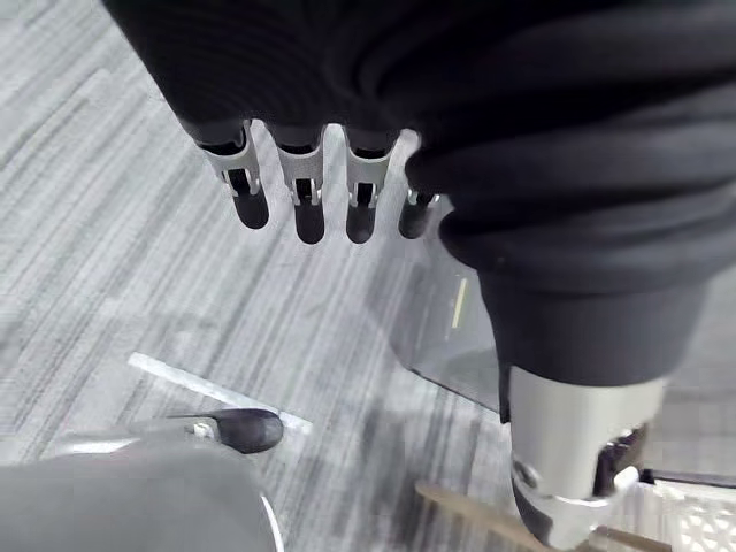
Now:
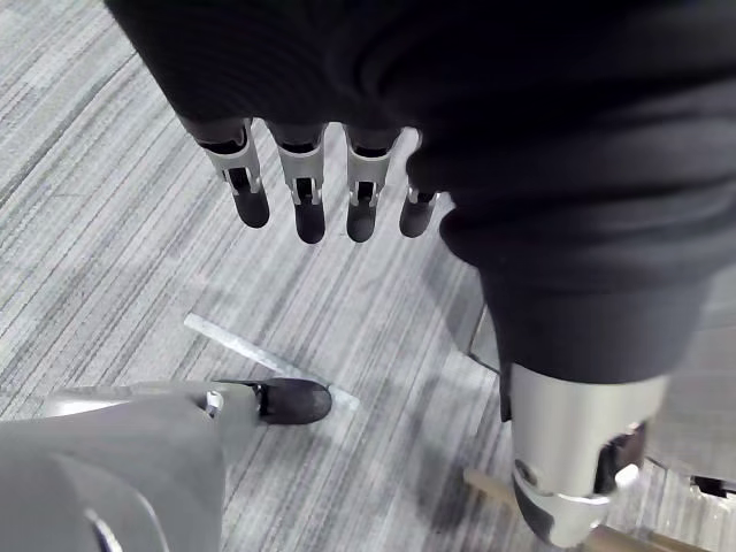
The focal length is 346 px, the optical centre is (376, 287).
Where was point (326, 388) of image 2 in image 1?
[277, 415]
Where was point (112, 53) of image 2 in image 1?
[46, 99]
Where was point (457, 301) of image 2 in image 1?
[397, 321]
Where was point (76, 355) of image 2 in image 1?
[16, 404]
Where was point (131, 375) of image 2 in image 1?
[75, 420]
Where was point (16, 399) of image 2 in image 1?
out of view
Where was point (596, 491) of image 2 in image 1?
on the gripper
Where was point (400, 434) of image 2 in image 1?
[352, 452]
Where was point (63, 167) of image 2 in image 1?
out of view
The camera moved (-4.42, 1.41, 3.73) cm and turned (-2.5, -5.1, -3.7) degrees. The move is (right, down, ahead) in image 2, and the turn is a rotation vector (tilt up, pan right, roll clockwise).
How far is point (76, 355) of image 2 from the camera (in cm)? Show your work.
In image 1: (16, 404)
Lens distortion: small
With the camera's turn undone = (16, 404) rotated by (2.5, 5.1, 3.7) degrees = (73, 358)
Parallax in x = 73 - 76 = -3 px, too small to triangulate
Depth by eye ≈ 48.7 cm
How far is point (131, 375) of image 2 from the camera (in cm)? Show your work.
In image 1: (75, 420)
Lens distortion: small
With the camera's turn undone = (75, 420) rotated by (2.5, 5.1, 3.7) degrees = (122, 378)
Parallax in x = 122 - 131 = -9 px, too small to triangulate
Depth by eye ≈ 49.7 cm
